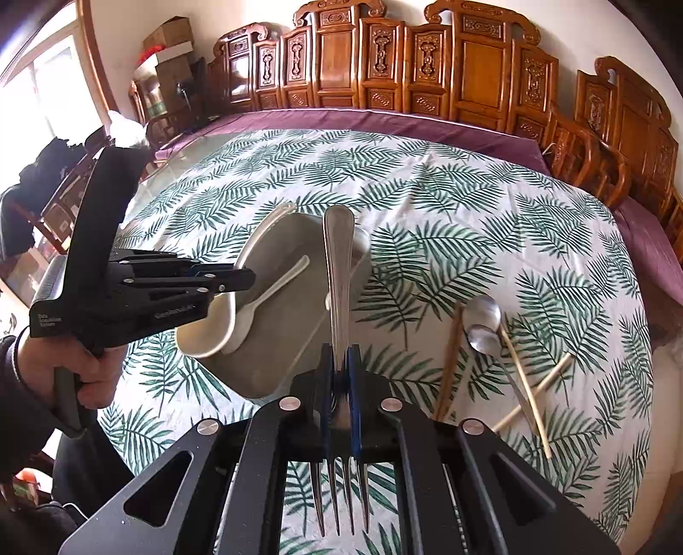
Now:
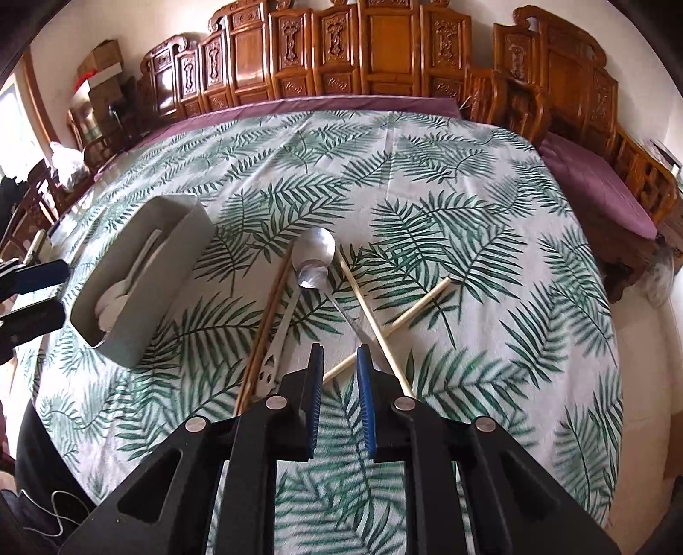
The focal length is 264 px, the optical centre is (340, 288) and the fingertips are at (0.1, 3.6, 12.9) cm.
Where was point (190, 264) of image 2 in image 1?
[352, 305]
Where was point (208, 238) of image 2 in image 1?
[367, 277]
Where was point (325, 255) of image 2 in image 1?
[493, 324]
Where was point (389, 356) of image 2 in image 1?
[535, 413]
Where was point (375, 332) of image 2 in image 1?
[528, 394]
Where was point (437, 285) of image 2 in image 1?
[562, 358]
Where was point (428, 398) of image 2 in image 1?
[551, 444]
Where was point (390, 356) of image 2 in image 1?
[536, 414]
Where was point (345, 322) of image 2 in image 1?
[507, 385]
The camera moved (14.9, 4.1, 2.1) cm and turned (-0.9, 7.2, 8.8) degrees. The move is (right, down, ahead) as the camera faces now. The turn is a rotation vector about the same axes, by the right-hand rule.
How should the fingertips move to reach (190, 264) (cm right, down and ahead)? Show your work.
In image 1: (352, 305)
Lens distortion: too large to triangulate
Depth ≈ 26.4 cm
Right of the camera ≈ -17.0 cm
Down from the camera ≈ -2.7 cm
Offset = (right, down, depth) − fingertips = (-17.0, -2.7, 26.4) − (0.1, 3.6, 12.9) = (-17.1, -6.3, 13.5) cm
Would closing now pinch that exact spot? no
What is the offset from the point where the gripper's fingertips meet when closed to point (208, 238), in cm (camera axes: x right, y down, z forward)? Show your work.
In image 1: (367, 277)
Lens distortion: too large to triangulate
Depth ≈ 28.5 cm
Right of the camera ≈ -15.8 cm
Down from the camera ≈ -6.0 cm
Offset = (right, down, depth) − fingertips = (-15.8, -6.0, 28.5) − (0.1, 3.6, 12.9) = (-15.9, -9.6, 15.6) cm
Would closing now pinch that exact spot? no
